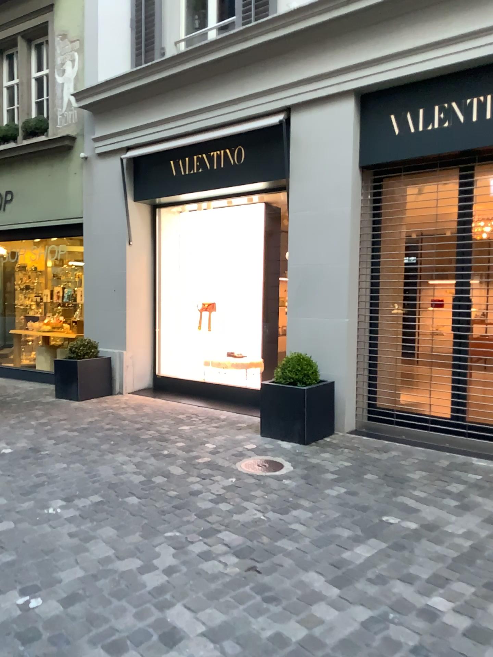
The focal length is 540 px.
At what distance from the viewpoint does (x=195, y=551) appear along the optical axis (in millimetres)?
2742

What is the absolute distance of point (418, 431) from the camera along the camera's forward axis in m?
4.79

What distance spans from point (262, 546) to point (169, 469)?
54.5 inches

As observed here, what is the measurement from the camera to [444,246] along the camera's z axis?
15.4 feet

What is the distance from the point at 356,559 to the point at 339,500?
76cm

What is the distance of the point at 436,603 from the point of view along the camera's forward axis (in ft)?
7.53

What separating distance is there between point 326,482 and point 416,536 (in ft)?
2.97

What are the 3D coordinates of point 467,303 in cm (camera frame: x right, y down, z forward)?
(185, -15, 452)

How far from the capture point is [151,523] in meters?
3.08

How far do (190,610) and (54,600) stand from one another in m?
0.60

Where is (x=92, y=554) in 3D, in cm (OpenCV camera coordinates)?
(-77, 117, 273)

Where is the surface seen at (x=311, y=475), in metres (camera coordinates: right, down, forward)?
(0.47, 1.10, 3.89)

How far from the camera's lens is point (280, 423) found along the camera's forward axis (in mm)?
4875

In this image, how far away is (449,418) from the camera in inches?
186

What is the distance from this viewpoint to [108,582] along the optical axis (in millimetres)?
2465

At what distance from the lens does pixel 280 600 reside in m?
2.33
